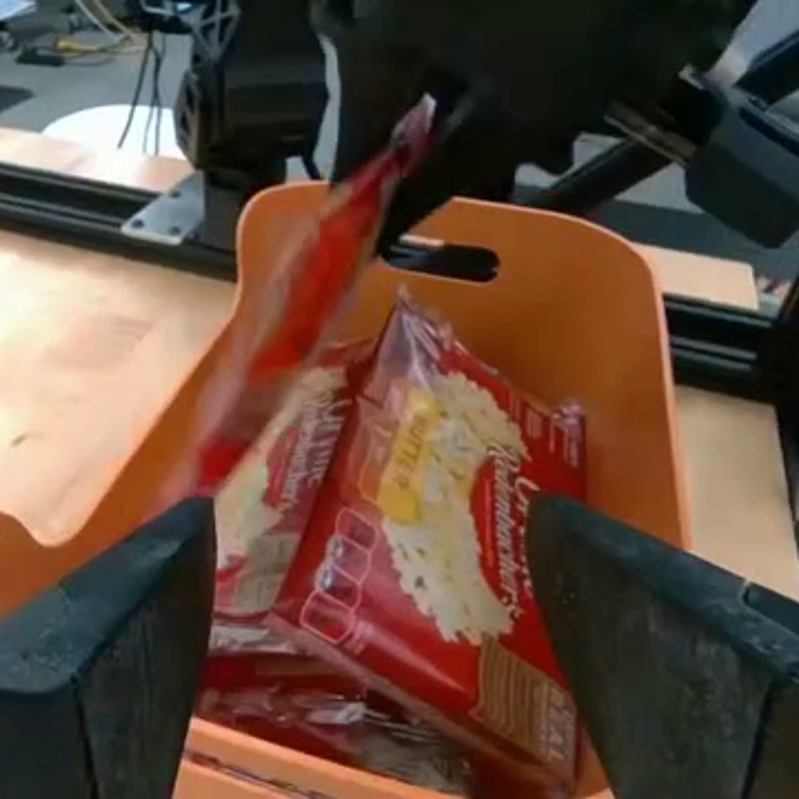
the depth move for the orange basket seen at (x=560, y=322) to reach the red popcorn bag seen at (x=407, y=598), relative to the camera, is closer
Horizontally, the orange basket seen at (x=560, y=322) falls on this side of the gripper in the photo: right
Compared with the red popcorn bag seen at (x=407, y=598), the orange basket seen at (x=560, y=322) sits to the right in the photo.
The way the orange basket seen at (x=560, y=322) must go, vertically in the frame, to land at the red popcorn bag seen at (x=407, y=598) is down.
